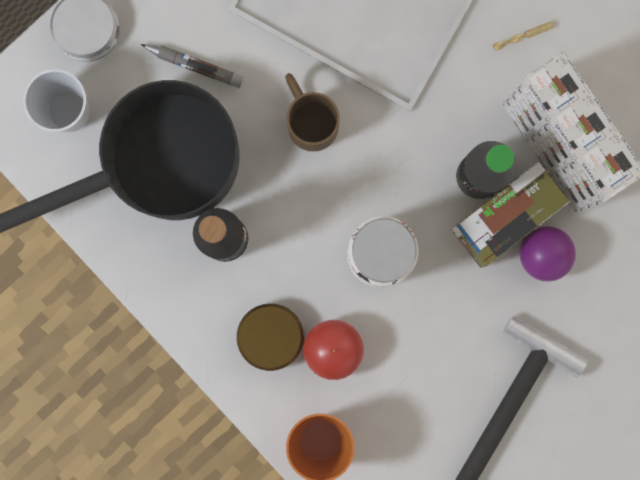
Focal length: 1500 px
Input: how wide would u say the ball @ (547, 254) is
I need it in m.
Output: 0.07
